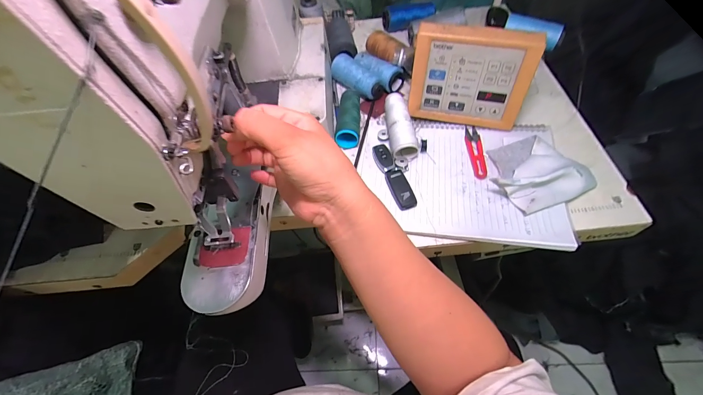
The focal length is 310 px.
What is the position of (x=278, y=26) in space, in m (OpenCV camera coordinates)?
(-0.102, -0.237, 0.430)

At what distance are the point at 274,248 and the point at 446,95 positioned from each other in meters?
0.702

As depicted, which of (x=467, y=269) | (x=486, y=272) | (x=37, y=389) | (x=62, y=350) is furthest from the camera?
(x=467, y=269)

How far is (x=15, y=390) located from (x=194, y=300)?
1.027 feet

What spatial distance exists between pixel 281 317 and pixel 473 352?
377 mm

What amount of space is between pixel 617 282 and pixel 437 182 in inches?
26.22

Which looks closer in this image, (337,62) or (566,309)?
(337,62)

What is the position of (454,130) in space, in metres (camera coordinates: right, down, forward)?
(0.173, -0.113, 0.524)

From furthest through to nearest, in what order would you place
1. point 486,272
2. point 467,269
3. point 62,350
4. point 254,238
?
point 467,269, point 486,272, point 62,350, point 254,238

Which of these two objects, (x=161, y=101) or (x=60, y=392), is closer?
(x=161, y=101)

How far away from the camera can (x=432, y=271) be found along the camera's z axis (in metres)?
0.284

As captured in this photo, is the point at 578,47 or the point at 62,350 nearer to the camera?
the point at 62,350

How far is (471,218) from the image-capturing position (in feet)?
1.446

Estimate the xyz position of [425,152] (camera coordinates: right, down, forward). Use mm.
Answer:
(120, -74, 504)

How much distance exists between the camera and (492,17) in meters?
0.668

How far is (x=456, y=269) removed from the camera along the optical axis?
101.1cm

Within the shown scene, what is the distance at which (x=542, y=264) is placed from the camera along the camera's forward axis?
883mm

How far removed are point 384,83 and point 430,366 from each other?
1.513ft

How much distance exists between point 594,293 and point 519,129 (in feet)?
1.993

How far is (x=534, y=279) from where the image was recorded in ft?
2.979

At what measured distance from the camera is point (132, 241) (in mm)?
459

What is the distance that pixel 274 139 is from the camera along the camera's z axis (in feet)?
0.765

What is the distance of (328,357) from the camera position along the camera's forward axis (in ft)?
3.356
